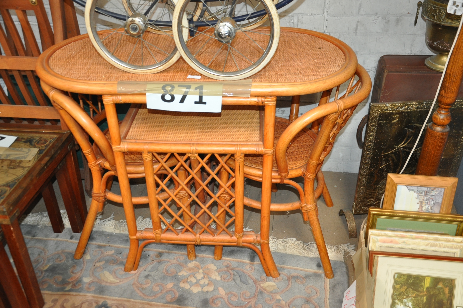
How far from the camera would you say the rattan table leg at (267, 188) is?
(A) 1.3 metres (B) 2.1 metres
(B) 2.1 metres

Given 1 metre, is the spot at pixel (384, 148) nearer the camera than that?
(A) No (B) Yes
(A) No

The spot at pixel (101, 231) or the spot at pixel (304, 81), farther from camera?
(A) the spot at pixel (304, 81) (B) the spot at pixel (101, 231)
(B) the spot at pixel (101, 231)

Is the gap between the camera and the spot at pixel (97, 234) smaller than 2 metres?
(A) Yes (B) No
(B) No

